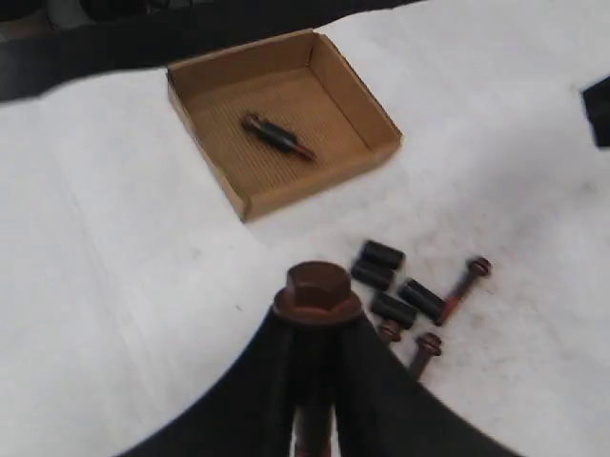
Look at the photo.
the rusty bolt @ 315,290 → the spot at pixel 122,188 length ... 11.7 in
more distant of the spot at pixel 61,298 / the rusty bolt @ 315,290 ... the spot at pixel 61,298
estimated 3D distance, the spot at pixel 294,126 to the spot at pixel 37,172 ... 8.3 in
camera-to-spot at pixel 367,281 distance ... 14.5 in
camera depth of the spot at pixel 29,129 ... 14.3 in
true distance the spot at pixel 335,306 to the spot at pixel 61,298 ... 10.5 in
